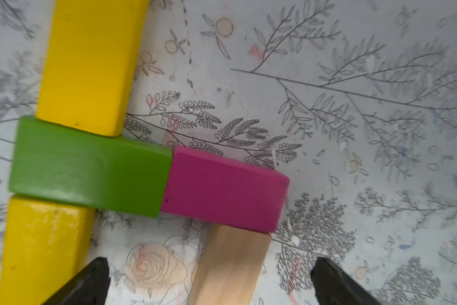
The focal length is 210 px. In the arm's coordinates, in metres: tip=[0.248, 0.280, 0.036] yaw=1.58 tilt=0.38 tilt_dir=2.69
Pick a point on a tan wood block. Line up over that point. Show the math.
Tan wood block: at (226, 280)
Going straight down, the gripper lands at: (207, 248)
Offset right in the picture ≈ 0.010 m
Offset up in the picture ≈ -0.016 m
Picture right, in the arm's axes = (cos(yaw), sin(yaw)) = (cos(1.58), sin(1.58)) = (-0.009, 1.000)
Picture up, in the arm's axes = (-sin(yaw), cos(yaw)) = (-1.000, -0.009)
Move = offset right · picture right + offset up · picture up = 0.010 · (-0.009, 1.000) + (-0.016) · (-1.000, -0.009) = (0.016, 0.010) m
Goal = tip + move = (0.248, 0.280) + (0.016, 0.010) = (0.264, 0.290) m
Length of the move = √(0.016² + 0.010²) = 0.019 m
Lined up already (within 0.02 m)? 0.019 < 0.02, so yes
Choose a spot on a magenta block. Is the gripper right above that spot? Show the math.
Magenta block: at (226, 188)
Going straight down, the gripper lands at: (207, 248)
Offset right in the picture ≈ 0.008 m
Offset up in the picture ≈ 0.032 m
Picture right, in the arm's axes = (cos(yaw), sin(yaw)) = (cos(1.58), sin(1.58)) = (-0.009, 1.000)
Picture up, in the arm's axes = (-sin(yaw), cos(yaw)) = (-1.000, -0.009)
Move = offset right · picture right + offset up · picture up = 0.008 · (-0.009, 1.000) + 0.032 · (-1.000, -0.009) = (-0.032, 0.008) m
Goal = tip + move = (0.248, 0.280) + (-0.032, 0.008) = (0.216, 0.288) m
Length of the move = √((-0.032)² + 0.008²) = 0.033 m
Lined up (within 0.02 m)? 0.033 ≥ 0.02, so no
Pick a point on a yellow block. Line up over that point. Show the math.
Yellow block: at (94, 47)
Going straight down, the gripper lands at: (207, 248)
Offset right in the picture ≈ -0.046 m
Offset up in the picture ≈ 0.088 m
Picture right, in the arm's axes = (cos(yaw), sin(yaw)) = (cos(1.58), sin(1.58)) = (-0.009, 1.000)
Picture up, in the arm's axes = (-sin(yaw), cos(yaw)) = (-1.000, -0.009)
Move = offset right · picture right + offset up · picture up = -0.046 · (-0.009, 1.000) + 0.088 · (-1.000, -0.009) = (-0.088, -0.047) m
Goal = tip + move = (0.248, 0.280) + (-0.088, -0.047) = (0.160, 0.233) m
Length of the move = √((-0.088)² + (-0.047)²) = 0.100 m
Lined up already (within 0.02 m)? 0.100 ≥ 0.02, so no
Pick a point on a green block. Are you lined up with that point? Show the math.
Green block: at (88, 165)
Going straight down, the gripper lands at: (207, 248)
Offset right in the picture ≈ -0.052 m
Offset up in the picture ≈ 0.044 m
Picture right, in the arm's axes = (cos(yaw), sin(yaw)) = (cos(1.58), sin(1.58)) = (-0.009, 1.000)
Picture up, in the arm's axes = (-sin(yaw), cos(yaw)) = (-1.000, -0.009)
Move = offset right · picture right + offset up · picture up = -0.052 · (-0.009, 1.000) + 0.044 · (-1.000, -0.009) = (-0.044, -0.052) m
Goal = tip + move = (0.248, 0.280) + (-0.044, -0.052) = (0.204, 0.228) m
Length of the move = √((-0.044)² + (-0.052)²) = 0.068 m
Lined up (within 0.02 m)? 0.068 ≥ 0.02, so no
